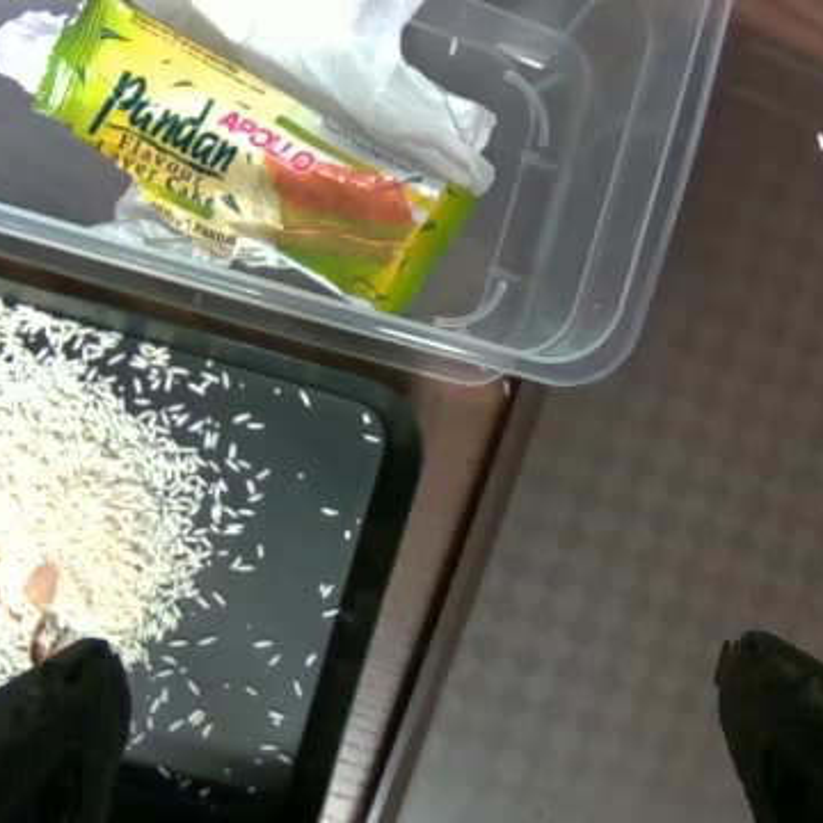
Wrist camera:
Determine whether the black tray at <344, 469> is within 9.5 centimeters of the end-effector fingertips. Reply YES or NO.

NO.

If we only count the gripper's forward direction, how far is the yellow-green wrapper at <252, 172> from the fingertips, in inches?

Roughly 7.3 inches.

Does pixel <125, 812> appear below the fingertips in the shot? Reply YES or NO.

YES.

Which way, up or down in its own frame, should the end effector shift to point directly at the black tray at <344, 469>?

In gripper coordinates, pointing straight at the black tray at <344, 469> requires the gripper to move down.

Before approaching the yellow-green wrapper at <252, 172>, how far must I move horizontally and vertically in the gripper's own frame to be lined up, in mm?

The gripper should go 55 millimeters to the left and 35 millimeters up.

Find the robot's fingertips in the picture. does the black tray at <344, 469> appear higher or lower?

The black tray at <344, 469> is higher in the picture.

